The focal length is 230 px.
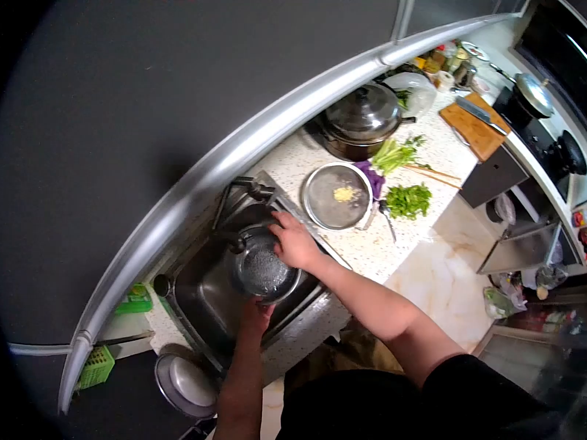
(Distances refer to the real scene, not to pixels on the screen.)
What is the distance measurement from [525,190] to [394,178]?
3.621 ft

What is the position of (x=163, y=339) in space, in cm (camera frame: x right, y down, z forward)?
(-50.5, 44.4, 65.7)

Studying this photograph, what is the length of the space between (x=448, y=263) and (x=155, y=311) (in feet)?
5.70

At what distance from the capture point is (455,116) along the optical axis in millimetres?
739

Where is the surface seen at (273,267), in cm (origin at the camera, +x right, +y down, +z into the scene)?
(-6.3, 14.4, 67.4)

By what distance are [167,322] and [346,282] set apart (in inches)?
27.27

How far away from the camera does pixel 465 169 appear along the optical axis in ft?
2.23

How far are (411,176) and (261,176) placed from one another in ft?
1.74

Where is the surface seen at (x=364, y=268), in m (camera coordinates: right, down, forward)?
(0.213, 0.150, 0.652)

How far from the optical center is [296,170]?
0.76 m

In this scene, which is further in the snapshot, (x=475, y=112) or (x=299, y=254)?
(x=475, y=112)

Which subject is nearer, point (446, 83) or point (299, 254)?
point (299, 254)

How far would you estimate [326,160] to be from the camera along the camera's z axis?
2.466 ft

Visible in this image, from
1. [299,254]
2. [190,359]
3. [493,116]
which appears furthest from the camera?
[493,116]

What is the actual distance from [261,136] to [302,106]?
0.04 metres

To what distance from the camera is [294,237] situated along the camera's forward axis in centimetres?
48.9

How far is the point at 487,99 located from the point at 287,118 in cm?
130.8

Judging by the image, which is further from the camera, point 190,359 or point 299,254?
point 190,359

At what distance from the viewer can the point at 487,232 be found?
124.0cm

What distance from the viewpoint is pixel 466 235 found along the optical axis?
4.290 feet

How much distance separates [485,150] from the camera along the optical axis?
678 millimetres

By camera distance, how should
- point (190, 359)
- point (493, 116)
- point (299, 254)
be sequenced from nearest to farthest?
point (299, 254)
point (190, 359)
point (493, 116)

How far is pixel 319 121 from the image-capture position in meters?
0.65
